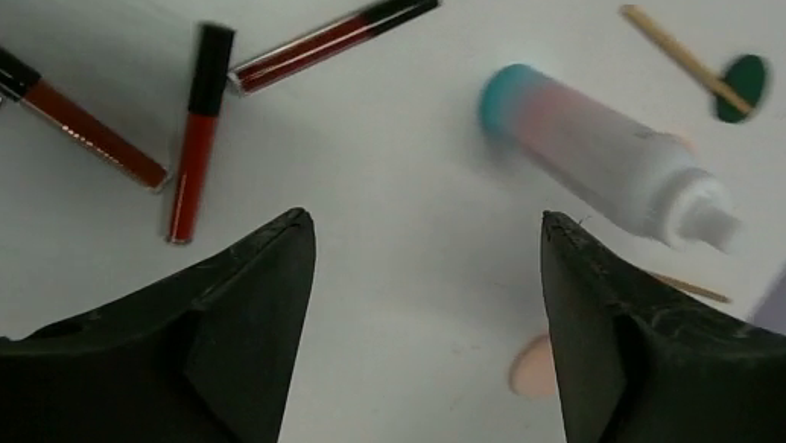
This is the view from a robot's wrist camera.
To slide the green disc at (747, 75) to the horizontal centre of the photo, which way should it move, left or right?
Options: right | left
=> left
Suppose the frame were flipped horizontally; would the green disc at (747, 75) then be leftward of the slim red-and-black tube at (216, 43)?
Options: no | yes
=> yes
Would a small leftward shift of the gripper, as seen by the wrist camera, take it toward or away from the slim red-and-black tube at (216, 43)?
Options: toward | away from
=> toward
